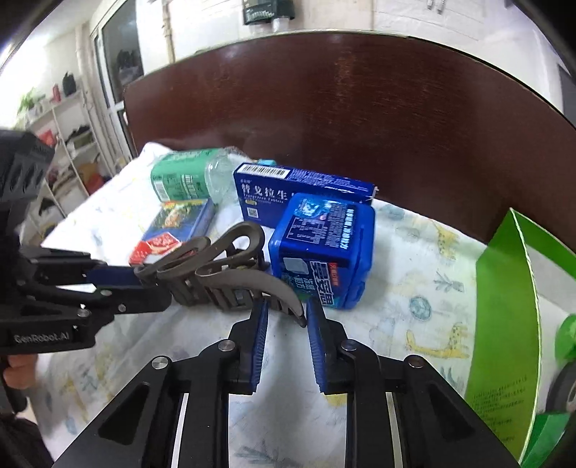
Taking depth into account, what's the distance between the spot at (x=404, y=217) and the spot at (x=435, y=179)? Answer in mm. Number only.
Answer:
47
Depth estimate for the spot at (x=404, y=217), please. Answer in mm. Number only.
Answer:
179
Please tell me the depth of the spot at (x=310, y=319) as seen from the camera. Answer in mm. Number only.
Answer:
106
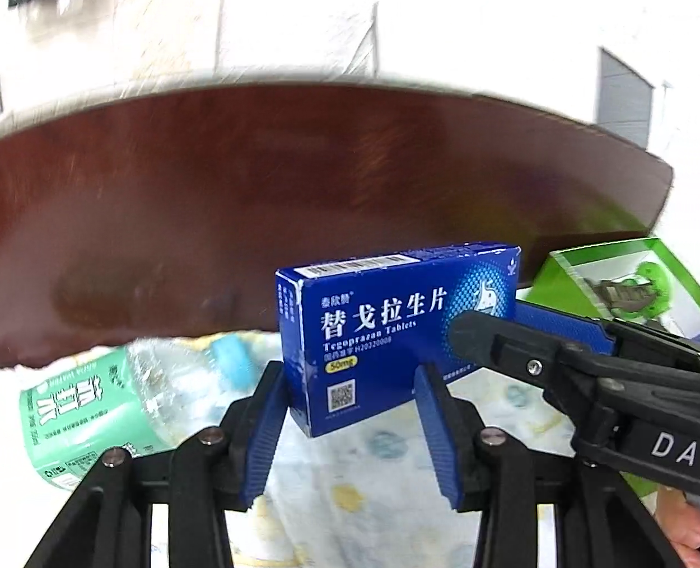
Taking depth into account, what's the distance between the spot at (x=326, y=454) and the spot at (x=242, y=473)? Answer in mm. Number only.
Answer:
120
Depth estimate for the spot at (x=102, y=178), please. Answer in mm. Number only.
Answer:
106
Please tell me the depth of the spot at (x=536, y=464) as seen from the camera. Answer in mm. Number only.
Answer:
65
